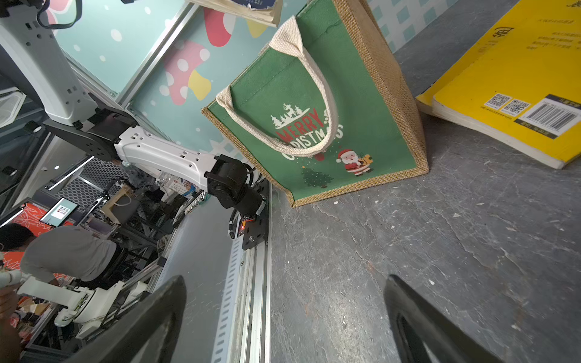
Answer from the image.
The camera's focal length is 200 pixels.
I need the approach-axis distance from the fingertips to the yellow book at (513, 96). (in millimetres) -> 177 millimetres
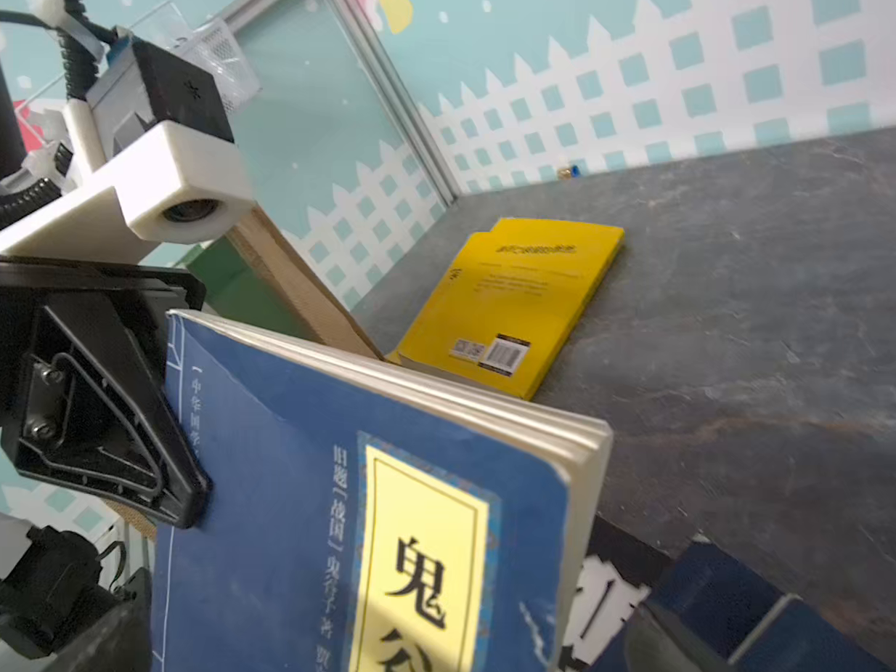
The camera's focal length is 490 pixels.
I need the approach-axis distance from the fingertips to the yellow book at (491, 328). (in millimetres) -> 365 millimetres
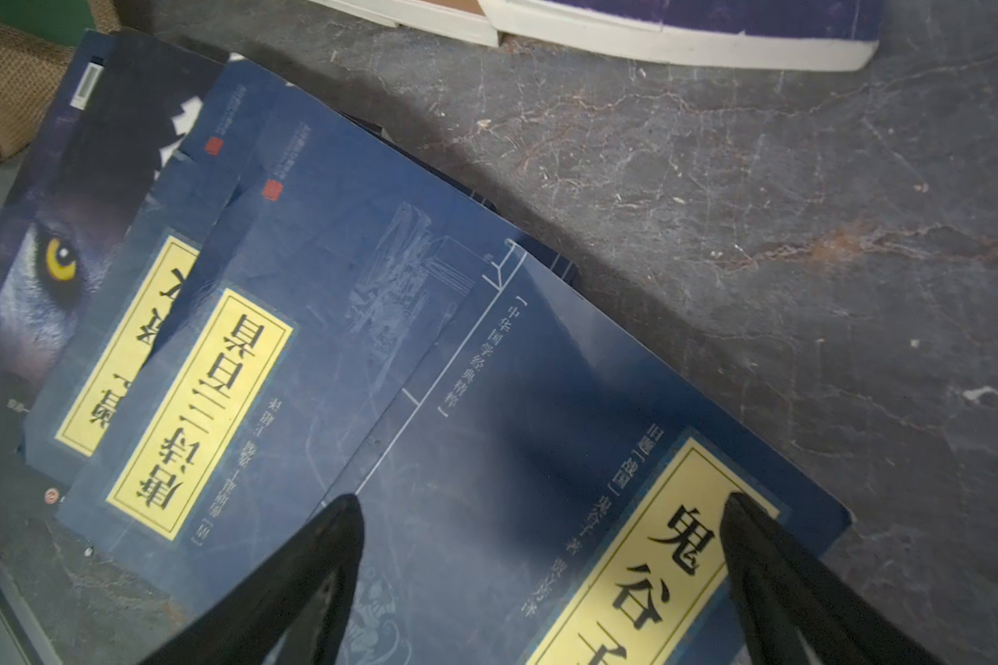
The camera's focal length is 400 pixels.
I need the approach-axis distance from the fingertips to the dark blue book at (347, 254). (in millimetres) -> 81 millimetres
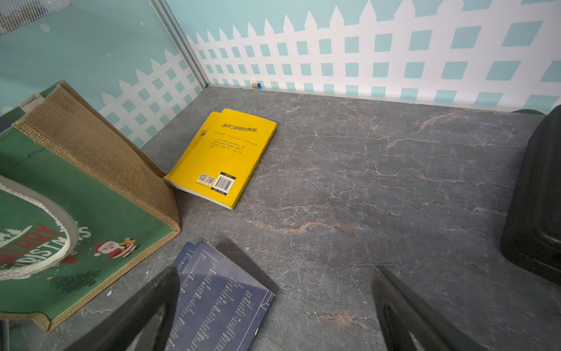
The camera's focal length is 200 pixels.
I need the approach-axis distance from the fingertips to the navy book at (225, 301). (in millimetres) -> 84 millimetres
